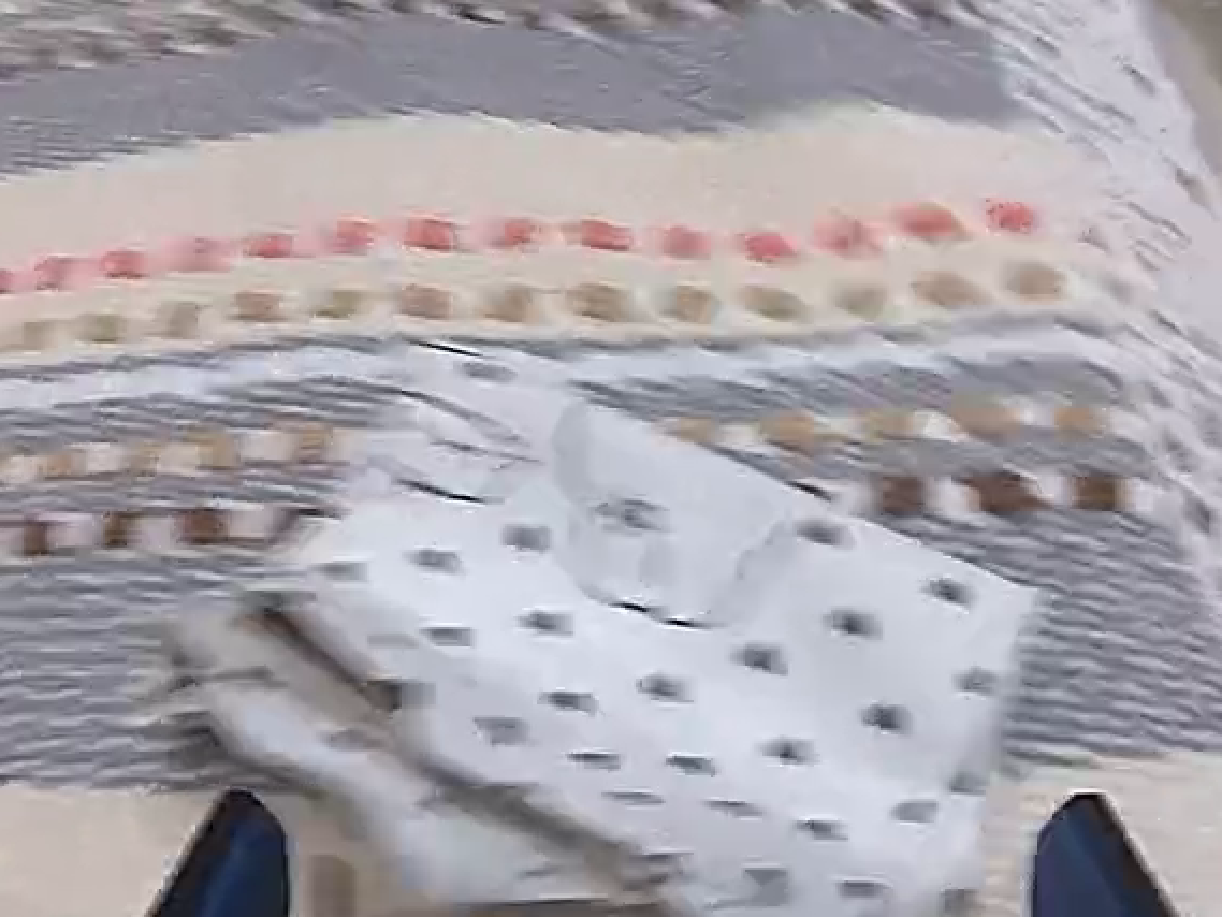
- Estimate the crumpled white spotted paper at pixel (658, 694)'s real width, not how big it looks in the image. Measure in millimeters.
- 85 mm
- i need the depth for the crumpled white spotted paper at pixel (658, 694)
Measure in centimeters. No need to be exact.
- 14 cm
